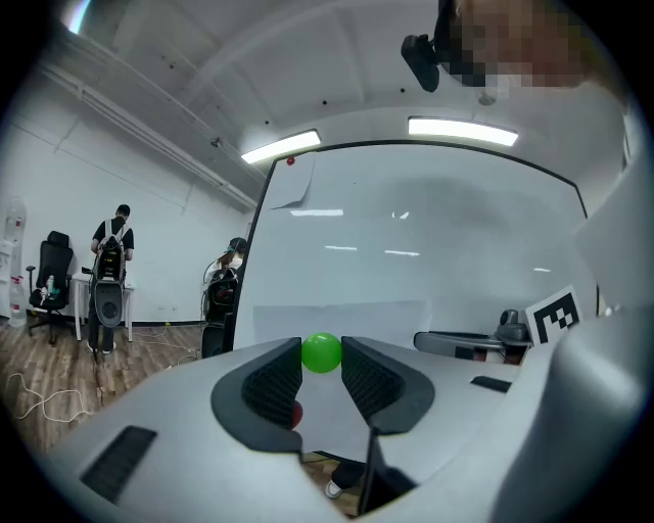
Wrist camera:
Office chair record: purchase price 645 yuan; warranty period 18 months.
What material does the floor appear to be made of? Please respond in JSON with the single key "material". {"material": "wood"}
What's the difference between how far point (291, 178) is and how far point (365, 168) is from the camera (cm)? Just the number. 7.6
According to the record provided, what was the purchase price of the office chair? The purchase price of the office chair was 645 yuan.
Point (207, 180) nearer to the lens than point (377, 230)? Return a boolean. false
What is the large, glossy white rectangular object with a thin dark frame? A whiteboard
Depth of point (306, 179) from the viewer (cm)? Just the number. 44.9
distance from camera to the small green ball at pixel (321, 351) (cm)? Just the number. 10.3
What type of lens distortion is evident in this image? Fisheye (wide-angle) distortion
